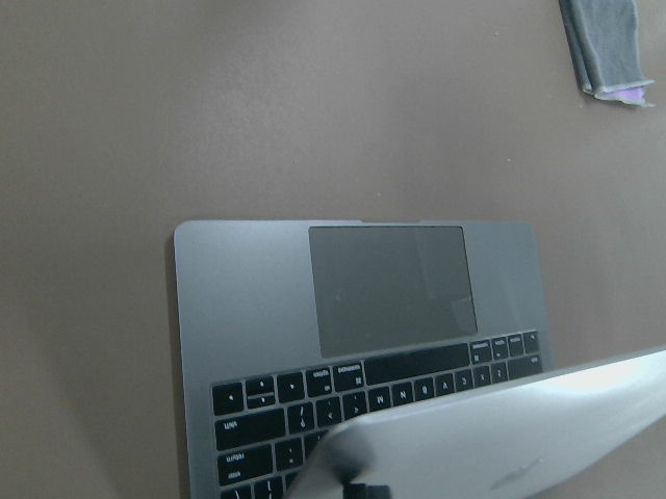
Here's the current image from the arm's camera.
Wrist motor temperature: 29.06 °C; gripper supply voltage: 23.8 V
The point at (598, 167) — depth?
Roughly 50.2 centimetres.
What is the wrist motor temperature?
29.06 °C
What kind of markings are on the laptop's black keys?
The keys are marked with white letters and symbols.
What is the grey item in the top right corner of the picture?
A folded cloth
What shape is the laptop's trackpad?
The trackpad is a rectangle.
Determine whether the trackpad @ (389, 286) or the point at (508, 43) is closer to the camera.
The trackpad @ (389, 286).
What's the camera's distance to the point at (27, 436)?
Roughly 23.2 centimetres.
